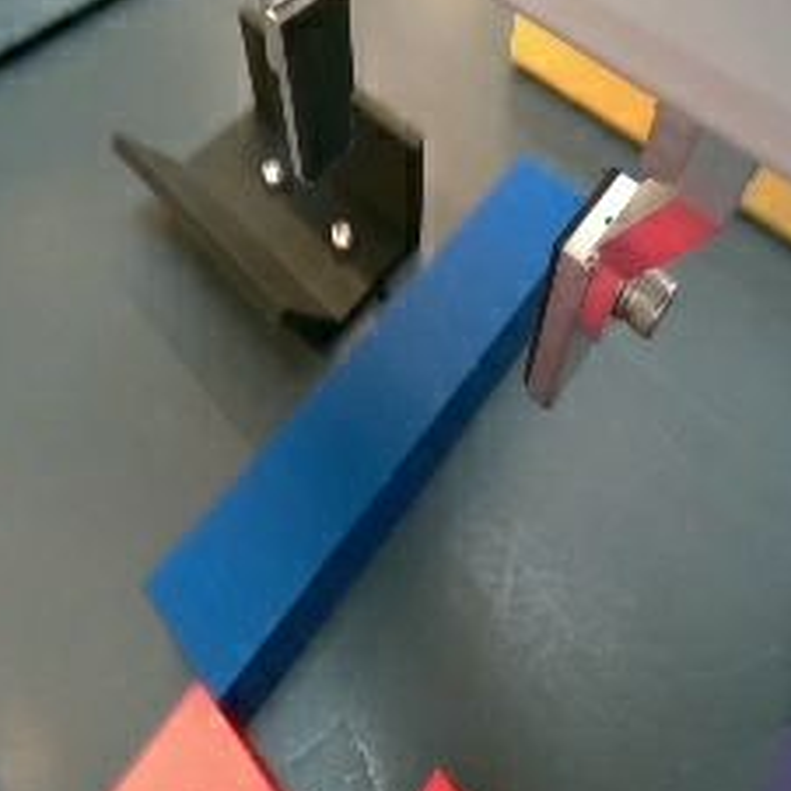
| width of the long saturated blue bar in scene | 5 centimetres |
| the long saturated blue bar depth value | 17 centimetres |
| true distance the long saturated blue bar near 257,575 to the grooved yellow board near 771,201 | 27 centimetres |
